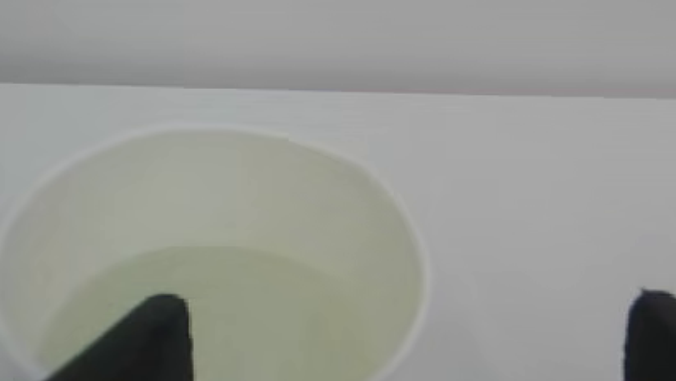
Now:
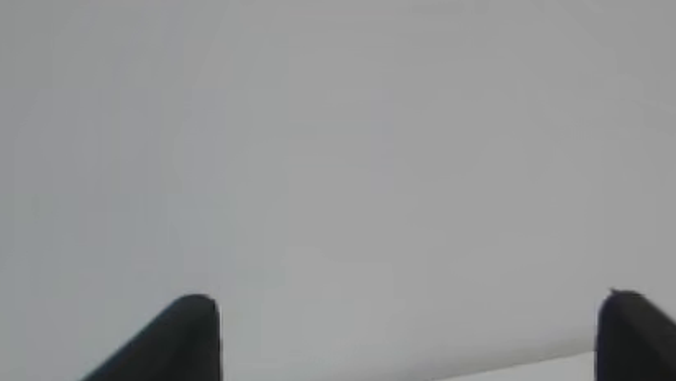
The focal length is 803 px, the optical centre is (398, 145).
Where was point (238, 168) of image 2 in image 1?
out of view
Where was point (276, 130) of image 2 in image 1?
out of view
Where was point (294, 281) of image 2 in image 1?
out of view
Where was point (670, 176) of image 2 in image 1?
out of view
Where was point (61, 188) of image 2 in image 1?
out of view
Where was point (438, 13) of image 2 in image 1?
out of view
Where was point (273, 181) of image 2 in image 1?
out of view
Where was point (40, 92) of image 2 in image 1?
out of view
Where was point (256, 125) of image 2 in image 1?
out of view
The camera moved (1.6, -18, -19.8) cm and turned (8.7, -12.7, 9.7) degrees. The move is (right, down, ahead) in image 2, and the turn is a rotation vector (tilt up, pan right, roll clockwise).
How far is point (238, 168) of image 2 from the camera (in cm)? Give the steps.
Match in image 1: out of view, so can't triangulate
Depth ≈ 43.5 cm
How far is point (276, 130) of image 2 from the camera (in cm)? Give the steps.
Match in image 1: out of view, so can't triangulate
Depth ≈ 43.1 cm
